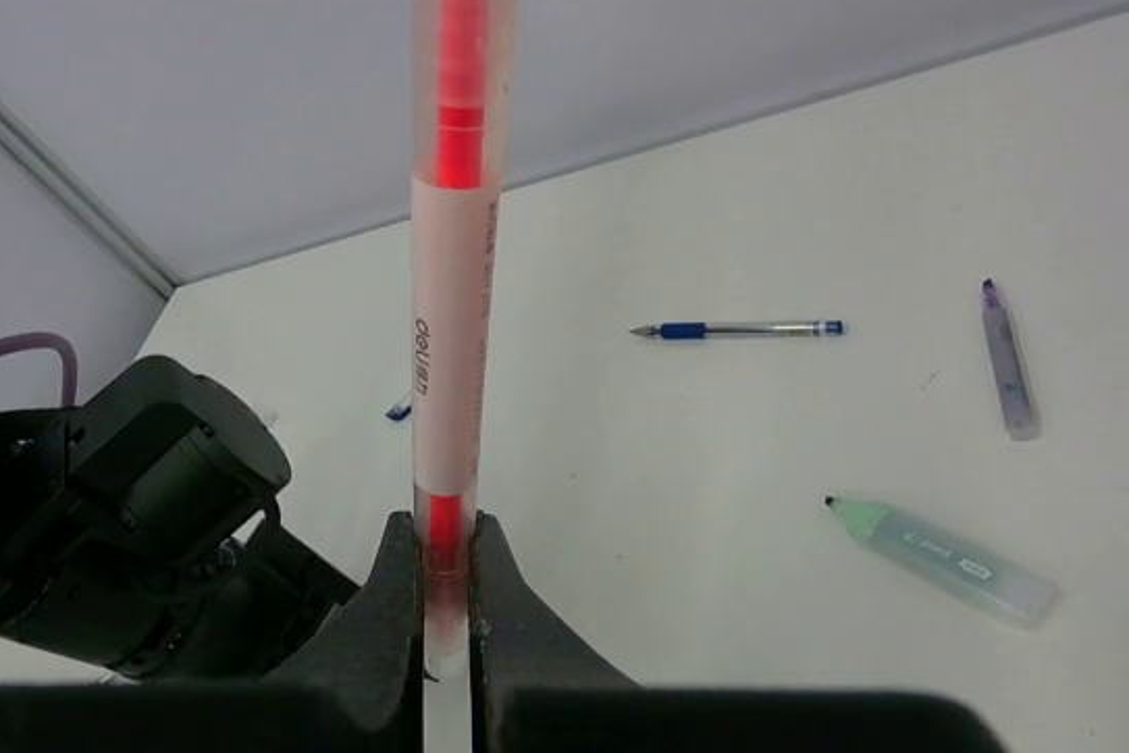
Teleop here, how wide is the mint green tube at <959, 566> so I can set the jaws, in millimetres?
24 millimeters
The mint green tube at <959, 566> and the blue pen at <793, 327>: which is further from the camera?
the blue pen
distance the mint green tube at <959, 566> and the blue pen at <793, 327>
In millimetres, please.
183 millimeters
